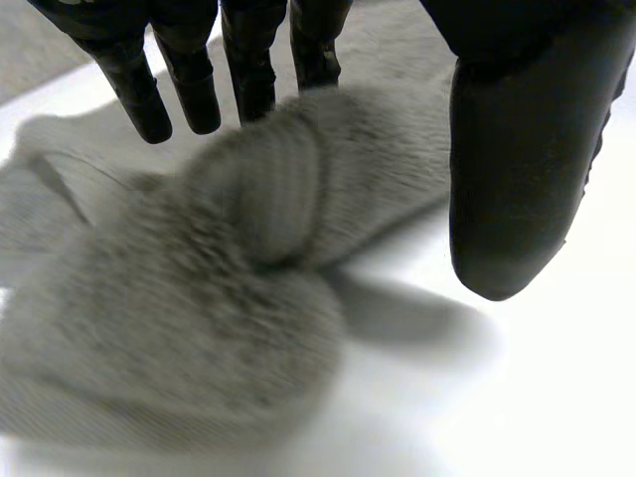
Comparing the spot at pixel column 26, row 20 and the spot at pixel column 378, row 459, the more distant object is the spot at pixel column 26, row 20.
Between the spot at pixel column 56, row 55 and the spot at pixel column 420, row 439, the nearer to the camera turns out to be the spot at pixel column 420, row 439.
